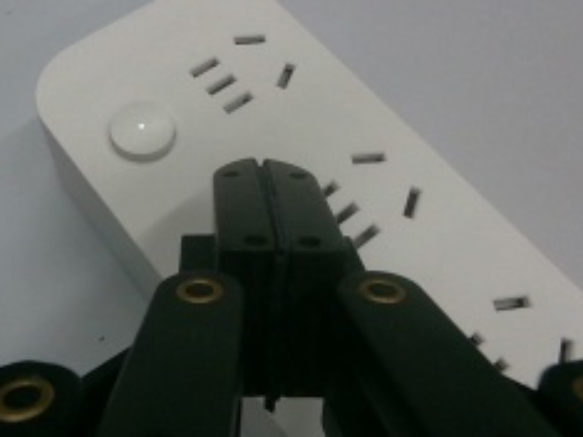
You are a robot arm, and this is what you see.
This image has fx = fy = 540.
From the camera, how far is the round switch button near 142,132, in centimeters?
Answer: 11.6 cm
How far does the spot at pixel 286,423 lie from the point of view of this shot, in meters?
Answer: 0.086 m
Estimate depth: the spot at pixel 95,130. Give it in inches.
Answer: 4.6 in
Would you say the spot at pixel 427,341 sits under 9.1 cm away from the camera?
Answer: yes
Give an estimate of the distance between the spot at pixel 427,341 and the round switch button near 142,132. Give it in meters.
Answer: 0.077 m
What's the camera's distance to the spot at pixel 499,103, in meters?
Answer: 0.181 m
